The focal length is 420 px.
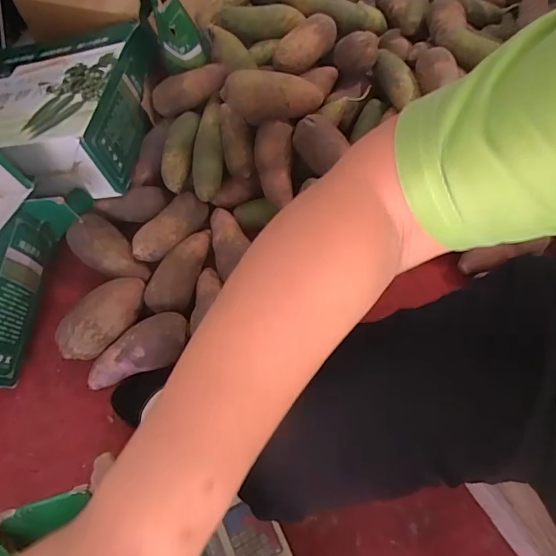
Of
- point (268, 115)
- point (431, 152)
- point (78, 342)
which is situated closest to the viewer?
point (431, 152)

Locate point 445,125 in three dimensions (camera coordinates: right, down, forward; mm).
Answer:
(70, -64, 178)

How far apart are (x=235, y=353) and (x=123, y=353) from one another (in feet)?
1.737

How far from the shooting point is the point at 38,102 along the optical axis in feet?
2.505

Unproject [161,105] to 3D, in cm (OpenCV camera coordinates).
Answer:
(-23.1, -34.0, 83.5)

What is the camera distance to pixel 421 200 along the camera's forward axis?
0.191 meters

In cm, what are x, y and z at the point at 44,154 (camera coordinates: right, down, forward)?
(-38.5, -20.3, 69.6)

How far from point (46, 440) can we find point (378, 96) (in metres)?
0.843

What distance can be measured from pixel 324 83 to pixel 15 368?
2.359 feet

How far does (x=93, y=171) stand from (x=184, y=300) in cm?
27.5

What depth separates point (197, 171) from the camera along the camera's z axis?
0.752m

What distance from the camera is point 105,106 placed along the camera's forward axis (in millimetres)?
734

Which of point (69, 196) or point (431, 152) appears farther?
point (69, 196)

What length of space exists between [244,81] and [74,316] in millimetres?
468

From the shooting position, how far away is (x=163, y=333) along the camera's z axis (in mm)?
659

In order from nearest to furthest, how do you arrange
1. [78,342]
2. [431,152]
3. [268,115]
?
[431,152] < [78,342] < [268,115]

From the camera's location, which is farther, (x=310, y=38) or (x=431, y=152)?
(x=310, y=38)

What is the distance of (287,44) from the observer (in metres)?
0.783

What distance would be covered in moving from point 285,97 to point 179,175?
226mm

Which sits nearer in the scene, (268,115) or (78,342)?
(78,342)

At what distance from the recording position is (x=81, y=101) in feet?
2.356

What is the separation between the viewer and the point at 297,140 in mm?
719

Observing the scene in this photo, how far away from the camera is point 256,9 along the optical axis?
0.824 metres
